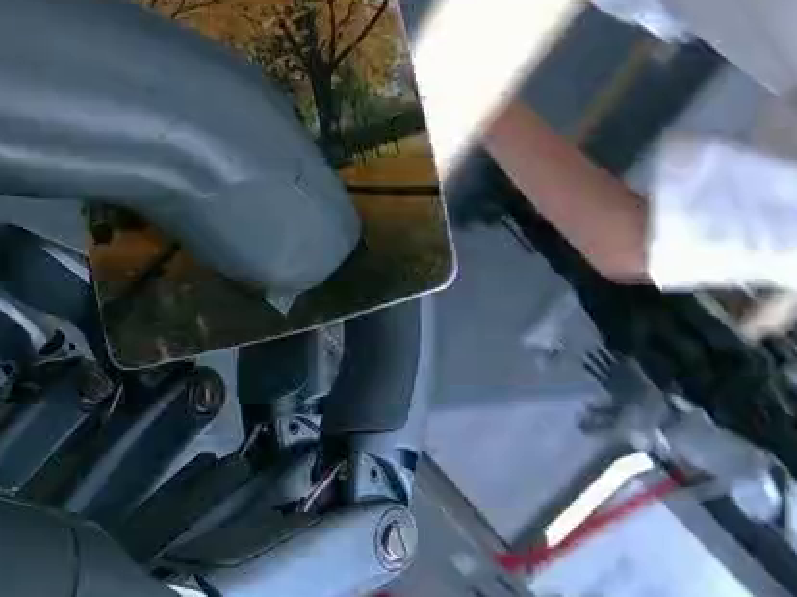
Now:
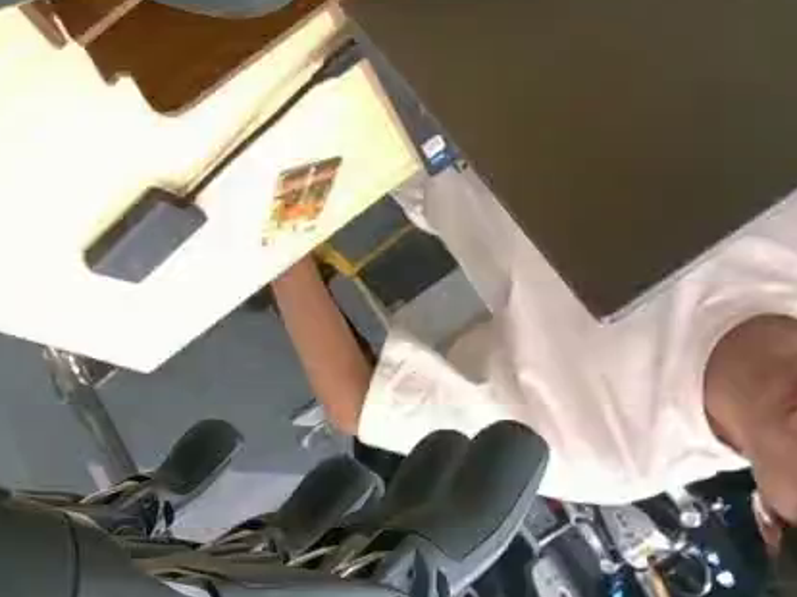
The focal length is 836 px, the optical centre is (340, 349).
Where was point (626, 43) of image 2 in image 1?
out of view
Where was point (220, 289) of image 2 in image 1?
[459, 112]
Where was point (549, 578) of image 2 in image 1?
out of view
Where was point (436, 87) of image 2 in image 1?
out of view
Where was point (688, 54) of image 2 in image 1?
out of view
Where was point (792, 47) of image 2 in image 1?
out of view
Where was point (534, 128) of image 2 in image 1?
out of view
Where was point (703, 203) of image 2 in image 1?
out of view
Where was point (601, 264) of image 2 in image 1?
out of view
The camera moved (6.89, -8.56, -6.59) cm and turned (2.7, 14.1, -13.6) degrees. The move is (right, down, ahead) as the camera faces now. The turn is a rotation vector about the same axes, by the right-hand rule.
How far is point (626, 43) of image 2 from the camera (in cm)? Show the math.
In image 1: out of view, so can't triangulate
Depth: about 34.9 cm
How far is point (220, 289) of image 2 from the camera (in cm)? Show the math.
In image 1: (459, 112)
Lens distortion: small
With the camera's turn undone = (459, 112) rotated by (-2.7, -14.1, 13.6) degrees = (301, 166)
Shift in y = 166 - 289 = -123 px
Pixels from centre = 166 - 349 = -183 px
Depth = (focal length * move down - pixels from centre * move ahead) / shift = (836 * (-8.56) - (-183) * (-6.59)) / (-123) = (-7156.16 - 1205.97) / (-123) = -8362.13 / (-123) = 68.0 cm
